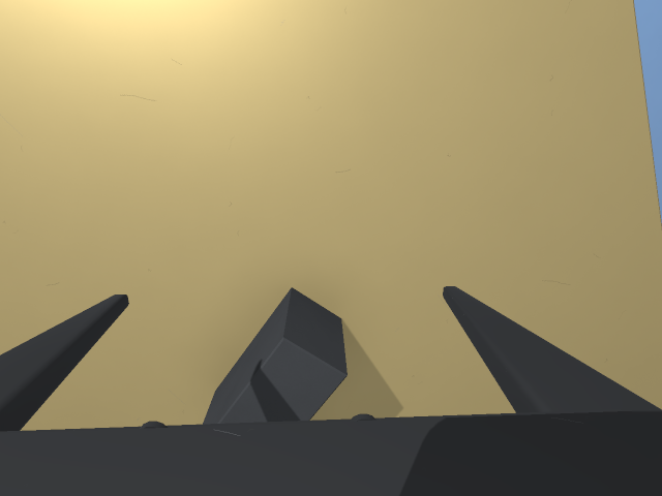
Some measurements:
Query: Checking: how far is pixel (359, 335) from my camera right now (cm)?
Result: 25.2
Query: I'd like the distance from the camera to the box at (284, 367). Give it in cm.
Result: 19.0
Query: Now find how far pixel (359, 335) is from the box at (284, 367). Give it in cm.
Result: 7.4
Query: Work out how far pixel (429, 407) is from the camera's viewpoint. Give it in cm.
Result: 27.1
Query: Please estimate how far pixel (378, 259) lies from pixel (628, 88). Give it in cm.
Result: 15.9
